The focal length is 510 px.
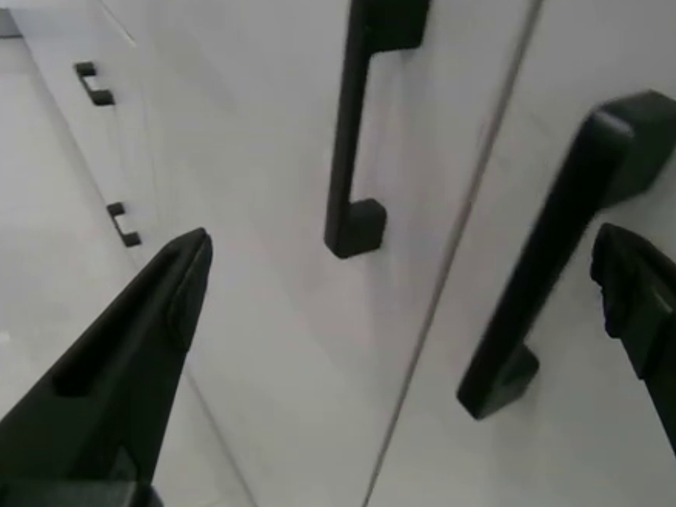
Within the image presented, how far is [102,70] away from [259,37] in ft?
1.587

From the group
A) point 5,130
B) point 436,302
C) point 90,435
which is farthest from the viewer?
point 5,130

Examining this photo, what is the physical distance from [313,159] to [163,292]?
0.135m

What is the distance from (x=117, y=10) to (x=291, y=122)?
347mm

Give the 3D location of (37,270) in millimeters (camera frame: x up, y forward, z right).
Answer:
(-31, 944, -546)

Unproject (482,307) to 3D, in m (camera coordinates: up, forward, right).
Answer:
(-0.017, 0.156, 0.046)

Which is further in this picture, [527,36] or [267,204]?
[267,204]

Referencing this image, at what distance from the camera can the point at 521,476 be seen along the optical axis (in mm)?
163

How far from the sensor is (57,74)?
101.3 cm

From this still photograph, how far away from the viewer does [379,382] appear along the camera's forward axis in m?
0.228

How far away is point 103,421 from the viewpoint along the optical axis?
7.3 centimetres

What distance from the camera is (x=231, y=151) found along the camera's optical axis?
0.317 m

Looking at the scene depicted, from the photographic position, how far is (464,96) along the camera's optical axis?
0.136 meters

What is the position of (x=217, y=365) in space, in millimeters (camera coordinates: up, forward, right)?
(-125, 564, -133)

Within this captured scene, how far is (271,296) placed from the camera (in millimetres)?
333

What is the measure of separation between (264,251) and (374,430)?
0.433 ft

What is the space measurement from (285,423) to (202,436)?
0.375 metres

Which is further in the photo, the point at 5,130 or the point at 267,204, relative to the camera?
the point at 5,130

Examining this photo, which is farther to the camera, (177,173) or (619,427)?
(177,173)

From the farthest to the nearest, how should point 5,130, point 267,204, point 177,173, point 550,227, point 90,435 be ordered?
point 5,130
point 177,173
point 267,204
point 550,227
point 90,435

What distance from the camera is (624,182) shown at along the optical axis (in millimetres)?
92

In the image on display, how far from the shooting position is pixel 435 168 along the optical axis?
0.154 metres

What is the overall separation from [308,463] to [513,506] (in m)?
0.226
